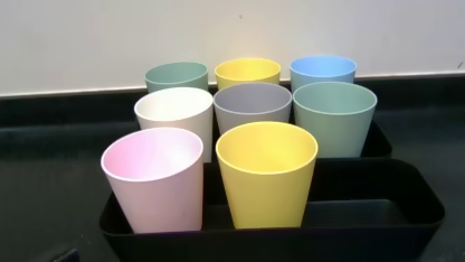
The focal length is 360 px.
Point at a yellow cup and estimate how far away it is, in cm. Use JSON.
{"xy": [266, 150], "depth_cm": 30.4}
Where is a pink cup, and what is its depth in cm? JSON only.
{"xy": [151, 160], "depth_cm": 28.8}
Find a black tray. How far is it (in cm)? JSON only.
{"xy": [375, 208], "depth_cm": 33.0}
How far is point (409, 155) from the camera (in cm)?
40.1
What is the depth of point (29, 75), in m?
0.479
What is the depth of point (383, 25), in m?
0.439
